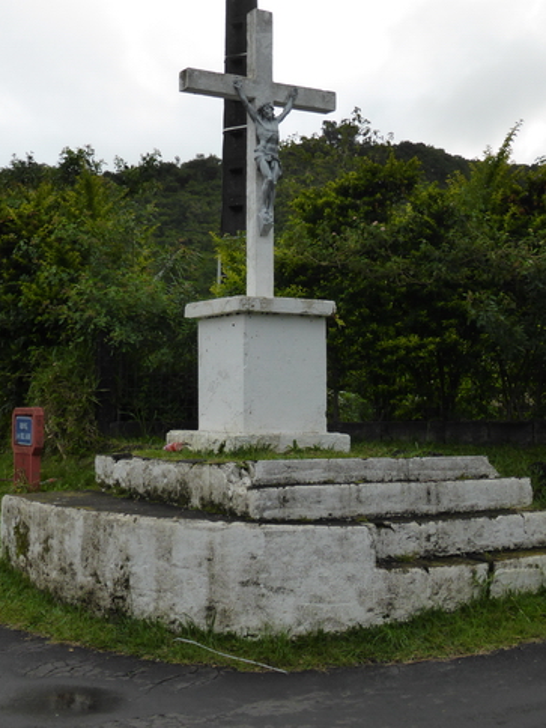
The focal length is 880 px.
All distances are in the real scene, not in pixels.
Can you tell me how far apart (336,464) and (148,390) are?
3864 millimetres

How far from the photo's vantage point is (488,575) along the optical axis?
502 cm

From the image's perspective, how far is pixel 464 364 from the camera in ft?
33.0

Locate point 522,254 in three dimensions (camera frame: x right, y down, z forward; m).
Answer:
(2.51, -1.10, 8.93)

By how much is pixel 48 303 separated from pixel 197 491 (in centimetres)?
507

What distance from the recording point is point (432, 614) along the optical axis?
481 centimetres

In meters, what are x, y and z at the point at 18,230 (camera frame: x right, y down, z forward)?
(-3.06, -1.60, 10.52)

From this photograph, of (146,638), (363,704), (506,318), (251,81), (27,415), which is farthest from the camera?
(506,318)

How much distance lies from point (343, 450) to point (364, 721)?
252 centimetres

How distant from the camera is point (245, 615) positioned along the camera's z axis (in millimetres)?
4537

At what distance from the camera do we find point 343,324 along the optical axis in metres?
9.09

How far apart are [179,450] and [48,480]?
2487 mm

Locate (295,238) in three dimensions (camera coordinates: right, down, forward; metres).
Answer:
(0.25, -1.38, 9.71)

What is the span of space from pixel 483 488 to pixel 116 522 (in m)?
2.25

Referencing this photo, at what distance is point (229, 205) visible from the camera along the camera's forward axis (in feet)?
30.2

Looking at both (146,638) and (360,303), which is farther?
(360,303)

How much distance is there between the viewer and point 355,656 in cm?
439

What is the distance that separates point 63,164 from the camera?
56.2ft

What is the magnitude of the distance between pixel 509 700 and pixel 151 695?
1543 mm

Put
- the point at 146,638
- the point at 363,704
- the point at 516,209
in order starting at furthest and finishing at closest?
the point at 516,209 > the point at 146,638 > the point at 363,704

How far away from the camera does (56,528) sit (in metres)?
5.46

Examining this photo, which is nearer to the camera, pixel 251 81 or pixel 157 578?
pixel 157 578

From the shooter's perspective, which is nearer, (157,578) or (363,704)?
(363,704)
